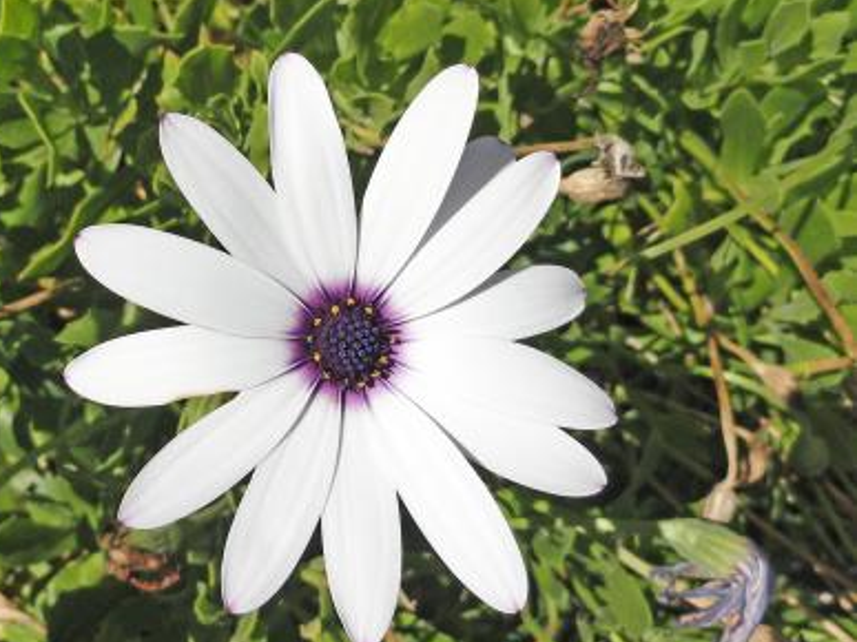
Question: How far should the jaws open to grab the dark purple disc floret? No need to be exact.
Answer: 1 cm

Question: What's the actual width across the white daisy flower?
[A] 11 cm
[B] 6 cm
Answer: B

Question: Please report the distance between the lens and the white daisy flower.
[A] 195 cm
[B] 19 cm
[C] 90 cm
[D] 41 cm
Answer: B

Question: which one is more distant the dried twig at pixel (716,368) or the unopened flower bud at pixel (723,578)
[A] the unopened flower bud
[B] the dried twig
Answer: B

